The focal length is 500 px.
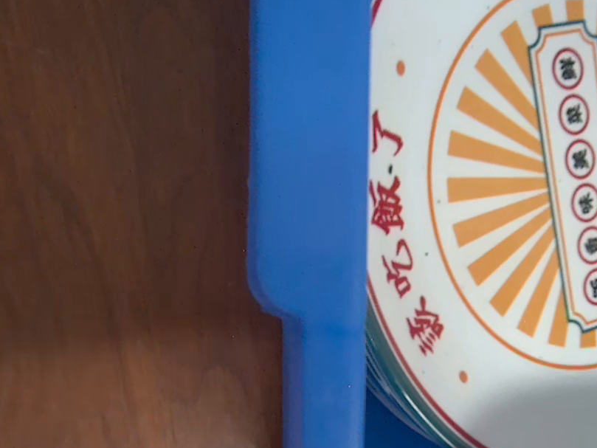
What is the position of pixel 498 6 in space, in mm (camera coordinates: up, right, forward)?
(62, 63, 169)

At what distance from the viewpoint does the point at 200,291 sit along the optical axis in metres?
0.177

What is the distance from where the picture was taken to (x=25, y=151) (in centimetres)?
17.0

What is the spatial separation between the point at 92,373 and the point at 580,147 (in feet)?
0.596

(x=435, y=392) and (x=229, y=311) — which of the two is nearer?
(x=435, y=392)

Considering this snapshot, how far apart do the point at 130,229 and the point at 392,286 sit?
9.0 centimetres

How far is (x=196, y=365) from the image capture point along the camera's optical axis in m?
0.174

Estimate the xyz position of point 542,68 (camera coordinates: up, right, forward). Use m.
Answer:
(0.046, 0.081, 0.173)

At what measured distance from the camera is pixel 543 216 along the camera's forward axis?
0.553 ft

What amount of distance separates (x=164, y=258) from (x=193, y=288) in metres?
0.013

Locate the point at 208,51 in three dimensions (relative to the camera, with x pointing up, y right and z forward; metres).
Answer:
(0.052, -0.030, 0.186)

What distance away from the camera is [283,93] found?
8.6cm

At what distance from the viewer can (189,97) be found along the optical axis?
0.183 m

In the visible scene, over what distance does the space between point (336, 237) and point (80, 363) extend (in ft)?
0.396

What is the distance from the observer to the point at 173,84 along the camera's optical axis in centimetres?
18.2

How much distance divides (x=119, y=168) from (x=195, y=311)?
0.166ft

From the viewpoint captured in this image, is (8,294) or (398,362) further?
(8,294)

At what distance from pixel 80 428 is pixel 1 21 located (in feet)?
0.400

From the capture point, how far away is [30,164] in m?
0.170

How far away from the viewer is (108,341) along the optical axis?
0.169 meters

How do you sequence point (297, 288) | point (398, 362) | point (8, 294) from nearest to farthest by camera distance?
1. point (297, 288)
2. point (398, 362)
3. point (8, 294)

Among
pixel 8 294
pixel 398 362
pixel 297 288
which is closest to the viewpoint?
pixel 297 288

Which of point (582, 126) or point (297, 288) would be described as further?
point (582, 126)
